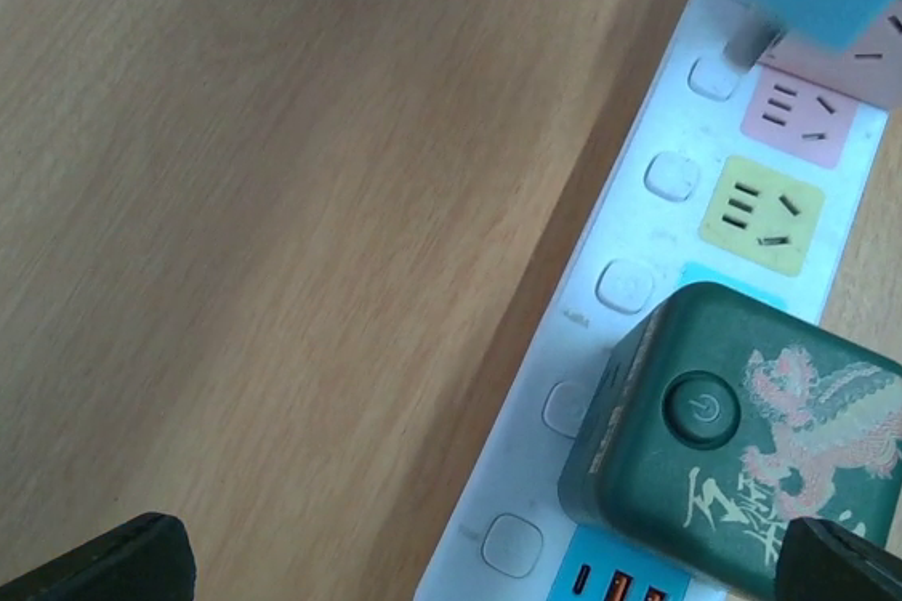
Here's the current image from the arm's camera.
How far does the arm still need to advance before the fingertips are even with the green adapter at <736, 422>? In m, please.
Approximately 0.032 metres.
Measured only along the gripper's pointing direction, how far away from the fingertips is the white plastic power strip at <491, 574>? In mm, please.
Approximately 54 millimetres.
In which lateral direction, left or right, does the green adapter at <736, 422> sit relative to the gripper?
Right.
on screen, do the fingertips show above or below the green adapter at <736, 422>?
Below.
